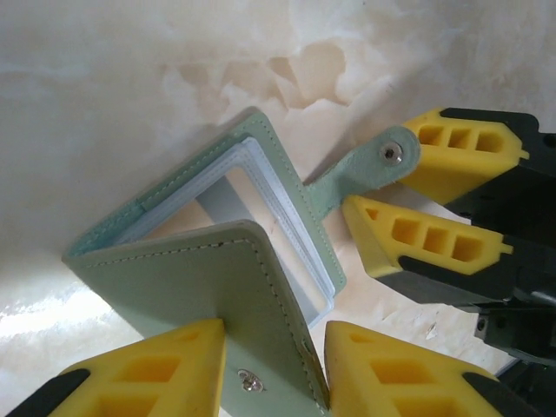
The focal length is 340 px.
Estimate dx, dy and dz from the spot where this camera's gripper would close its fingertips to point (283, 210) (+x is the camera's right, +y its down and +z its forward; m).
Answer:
(0.004, -0.035, 0.057)

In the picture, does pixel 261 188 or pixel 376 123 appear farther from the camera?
pixel 376 123

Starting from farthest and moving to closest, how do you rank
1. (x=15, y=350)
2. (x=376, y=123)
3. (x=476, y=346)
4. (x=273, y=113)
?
(x=476, y=346)
(x=376, y=123)
(x=273, y=113)
(x=15, y=350)

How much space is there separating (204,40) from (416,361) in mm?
115

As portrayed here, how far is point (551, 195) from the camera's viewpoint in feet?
0.471

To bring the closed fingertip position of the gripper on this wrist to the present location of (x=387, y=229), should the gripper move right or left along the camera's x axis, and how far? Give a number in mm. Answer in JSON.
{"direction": "right", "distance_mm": 47}

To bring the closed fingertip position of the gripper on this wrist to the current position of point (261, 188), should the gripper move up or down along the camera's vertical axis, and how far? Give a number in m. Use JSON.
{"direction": "up", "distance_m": 0.044}

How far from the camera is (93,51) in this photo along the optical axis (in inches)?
3.99

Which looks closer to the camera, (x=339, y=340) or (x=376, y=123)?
(x=339, y=340)

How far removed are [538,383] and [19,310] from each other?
498 mm

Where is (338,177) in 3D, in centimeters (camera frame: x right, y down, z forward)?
(3.1, -1.6, 16.2)

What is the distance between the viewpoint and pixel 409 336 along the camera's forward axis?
24.3 centimetres

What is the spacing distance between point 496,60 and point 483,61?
0.051ft

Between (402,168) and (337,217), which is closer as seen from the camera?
(402,168)

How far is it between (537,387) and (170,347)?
477 mm

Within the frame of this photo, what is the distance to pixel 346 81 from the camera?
0.156 meters

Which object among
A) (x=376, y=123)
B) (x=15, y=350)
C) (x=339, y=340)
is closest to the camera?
(x=339, y=340)

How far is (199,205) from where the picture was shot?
0.130 meters

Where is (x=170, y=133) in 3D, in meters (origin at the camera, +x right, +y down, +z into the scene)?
(-0.036, -0.027, 0.120)

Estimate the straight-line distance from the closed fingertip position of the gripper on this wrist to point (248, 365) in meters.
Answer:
0.015

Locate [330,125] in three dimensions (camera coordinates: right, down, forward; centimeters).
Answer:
(2.7, -3.9, 15.7)

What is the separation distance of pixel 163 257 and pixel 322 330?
128 millimetres

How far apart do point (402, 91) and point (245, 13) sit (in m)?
0.095

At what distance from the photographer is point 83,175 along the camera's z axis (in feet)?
0.355

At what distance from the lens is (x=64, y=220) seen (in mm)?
108

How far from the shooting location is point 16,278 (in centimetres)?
10.5

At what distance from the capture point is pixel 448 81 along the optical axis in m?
0.196
